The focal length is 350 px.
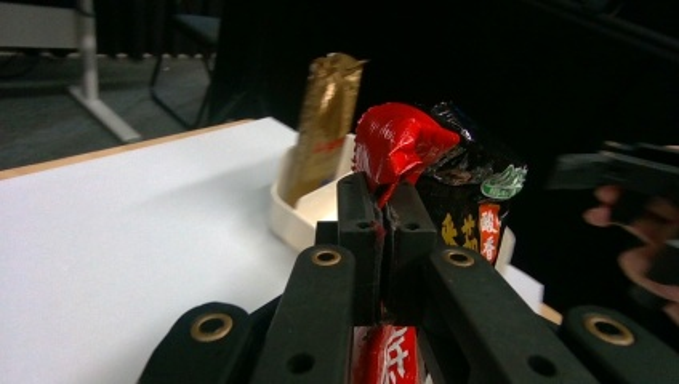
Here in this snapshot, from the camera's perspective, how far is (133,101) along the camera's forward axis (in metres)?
1.673

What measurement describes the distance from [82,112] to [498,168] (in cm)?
185.7

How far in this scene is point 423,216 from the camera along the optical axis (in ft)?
0.266

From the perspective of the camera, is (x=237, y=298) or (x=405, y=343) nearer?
(x=405, y=343)

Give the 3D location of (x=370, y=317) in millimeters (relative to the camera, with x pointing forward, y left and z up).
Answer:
(81, -7, -29)

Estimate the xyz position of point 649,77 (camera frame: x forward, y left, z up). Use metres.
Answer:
(0.630, -0.565, 0.210)

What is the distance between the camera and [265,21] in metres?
1.260

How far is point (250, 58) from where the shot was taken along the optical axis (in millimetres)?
1340

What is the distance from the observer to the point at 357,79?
363 mm

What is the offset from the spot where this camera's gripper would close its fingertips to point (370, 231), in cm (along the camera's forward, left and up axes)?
(-3.7, 0.3, -0.1)

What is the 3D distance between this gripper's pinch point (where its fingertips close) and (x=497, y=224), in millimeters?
69

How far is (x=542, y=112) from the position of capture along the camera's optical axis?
740 mm

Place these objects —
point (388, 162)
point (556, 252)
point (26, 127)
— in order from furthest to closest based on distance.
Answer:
point (26, 127) > point (556, 252) > point (388, 162)

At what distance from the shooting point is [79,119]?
1.471 m

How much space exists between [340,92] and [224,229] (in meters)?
0.185

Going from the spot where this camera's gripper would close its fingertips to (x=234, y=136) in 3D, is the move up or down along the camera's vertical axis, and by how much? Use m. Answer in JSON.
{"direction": "up", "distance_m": 0.091}

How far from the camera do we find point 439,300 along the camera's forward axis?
6.7 centimetres

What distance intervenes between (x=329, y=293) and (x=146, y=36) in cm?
248.2

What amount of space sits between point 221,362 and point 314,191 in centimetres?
33.5

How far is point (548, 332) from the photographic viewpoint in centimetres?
5.2

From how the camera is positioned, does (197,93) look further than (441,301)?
Yes

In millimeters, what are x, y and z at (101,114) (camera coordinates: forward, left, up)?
(1470, 1014, 333)

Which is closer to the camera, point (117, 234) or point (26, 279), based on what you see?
point (26, 279)

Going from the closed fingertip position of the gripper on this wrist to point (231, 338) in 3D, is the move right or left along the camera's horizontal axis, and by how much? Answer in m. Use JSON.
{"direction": "left", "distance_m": 0.026}

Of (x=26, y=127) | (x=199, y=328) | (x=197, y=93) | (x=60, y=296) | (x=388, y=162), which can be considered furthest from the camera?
(x=197, y=93)

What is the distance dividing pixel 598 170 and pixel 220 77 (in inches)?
56.46

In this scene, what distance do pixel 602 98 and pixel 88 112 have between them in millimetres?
1849
